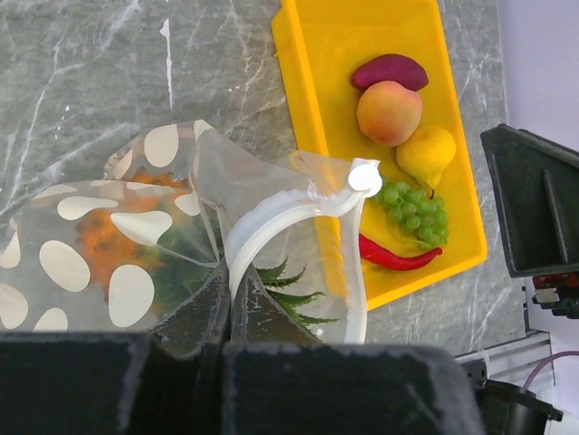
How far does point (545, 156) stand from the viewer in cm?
20.5

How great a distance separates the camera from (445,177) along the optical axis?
1.883ft

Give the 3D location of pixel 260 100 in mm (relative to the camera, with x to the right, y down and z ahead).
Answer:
(-36, -139, 462)

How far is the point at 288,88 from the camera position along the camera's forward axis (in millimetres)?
470

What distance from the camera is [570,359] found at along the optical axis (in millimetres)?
704

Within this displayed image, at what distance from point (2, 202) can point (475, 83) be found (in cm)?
70.2

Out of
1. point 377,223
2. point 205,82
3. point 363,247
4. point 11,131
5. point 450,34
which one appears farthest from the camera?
point 450,34

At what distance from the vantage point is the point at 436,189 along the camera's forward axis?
1.922 feet

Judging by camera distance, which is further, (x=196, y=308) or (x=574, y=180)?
(x=574, y=180)

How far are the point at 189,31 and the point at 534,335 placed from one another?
0.737 metres

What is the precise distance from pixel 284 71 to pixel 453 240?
337mm

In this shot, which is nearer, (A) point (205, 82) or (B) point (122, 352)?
(B) point (122, 352)

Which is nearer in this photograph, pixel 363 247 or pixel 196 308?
pixel 196 308

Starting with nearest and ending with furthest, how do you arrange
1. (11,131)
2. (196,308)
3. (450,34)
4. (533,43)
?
(196,308) → (11,131) → (450,34) → (533,43)

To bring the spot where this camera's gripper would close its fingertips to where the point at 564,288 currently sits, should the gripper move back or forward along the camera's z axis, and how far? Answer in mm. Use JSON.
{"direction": "forward", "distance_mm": 55}

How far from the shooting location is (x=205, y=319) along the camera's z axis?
0.086m

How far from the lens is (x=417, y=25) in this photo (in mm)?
562

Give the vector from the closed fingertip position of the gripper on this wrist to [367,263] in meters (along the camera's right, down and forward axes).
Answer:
(0.119, 0.041, 0.367)

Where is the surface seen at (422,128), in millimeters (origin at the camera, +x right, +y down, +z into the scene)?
(176, -119, 541)

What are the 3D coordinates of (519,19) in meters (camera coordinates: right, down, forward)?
(0.421, -0.363, 0.752)

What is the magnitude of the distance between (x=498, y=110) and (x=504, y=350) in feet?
1.336

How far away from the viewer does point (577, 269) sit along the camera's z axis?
0.187 m

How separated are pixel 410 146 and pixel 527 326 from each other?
1.389 ft

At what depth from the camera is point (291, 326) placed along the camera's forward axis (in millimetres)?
84

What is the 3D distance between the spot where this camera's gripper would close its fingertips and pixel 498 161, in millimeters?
156

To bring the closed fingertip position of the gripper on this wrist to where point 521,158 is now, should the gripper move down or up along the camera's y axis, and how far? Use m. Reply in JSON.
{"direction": "up", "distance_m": 0.049}

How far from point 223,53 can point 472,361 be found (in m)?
0.568
